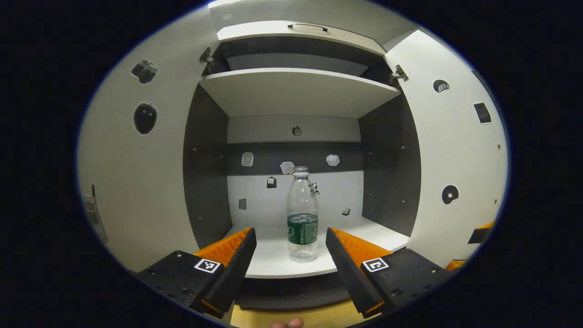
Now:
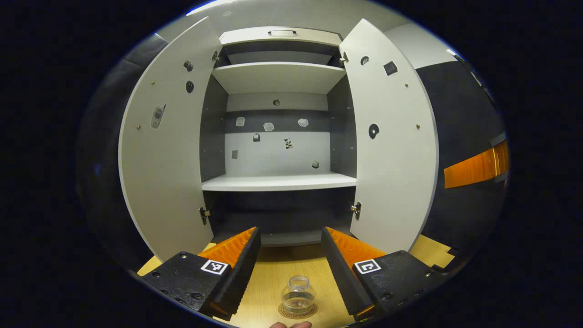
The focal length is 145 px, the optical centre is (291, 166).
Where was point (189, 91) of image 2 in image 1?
[144, 128]
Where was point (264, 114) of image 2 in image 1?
[281, 148]
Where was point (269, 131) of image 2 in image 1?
[288, 173]
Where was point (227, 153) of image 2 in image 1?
[232, 202]
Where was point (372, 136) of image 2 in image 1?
[447, 201]
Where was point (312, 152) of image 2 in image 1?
[342, 198]
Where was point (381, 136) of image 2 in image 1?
[460, 203]
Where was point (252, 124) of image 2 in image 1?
[264, 163]
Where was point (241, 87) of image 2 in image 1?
[247, 108]
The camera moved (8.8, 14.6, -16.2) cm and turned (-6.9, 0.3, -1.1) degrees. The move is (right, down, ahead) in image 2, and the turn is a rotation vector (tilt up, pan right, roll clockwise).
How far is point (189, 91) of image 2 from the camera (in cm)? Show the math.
In image 1: (144, 128)
Lens distortion: too large to triangulate
Depth: about 24.7 cm
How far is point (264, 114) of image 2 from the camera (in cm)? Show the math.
In image 1: (281, 148)
Lens distortion: too large to triangulate
Depth: about 62.0 cm
